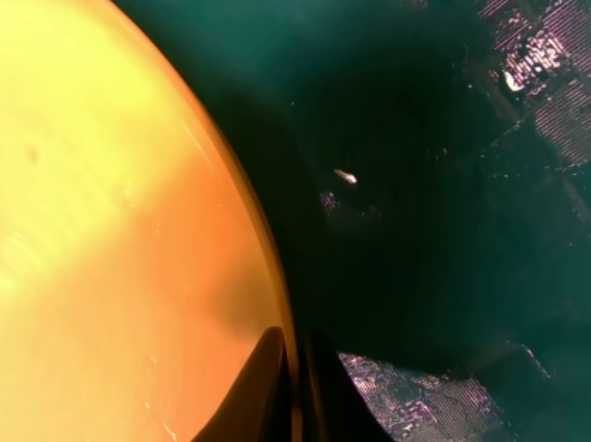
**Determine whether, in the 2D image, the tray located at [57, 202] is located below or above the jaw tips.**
above

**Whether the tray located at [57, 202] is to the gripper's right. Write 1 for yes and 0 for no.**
0

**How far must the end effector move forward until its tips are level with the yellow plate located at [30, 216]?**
3.0 cm

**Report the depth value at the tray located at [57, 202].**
11.3 cm

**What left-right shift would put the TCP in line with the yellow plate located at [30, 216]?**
left by 6.7 cm

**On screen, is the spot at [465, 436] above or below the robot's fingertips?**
below

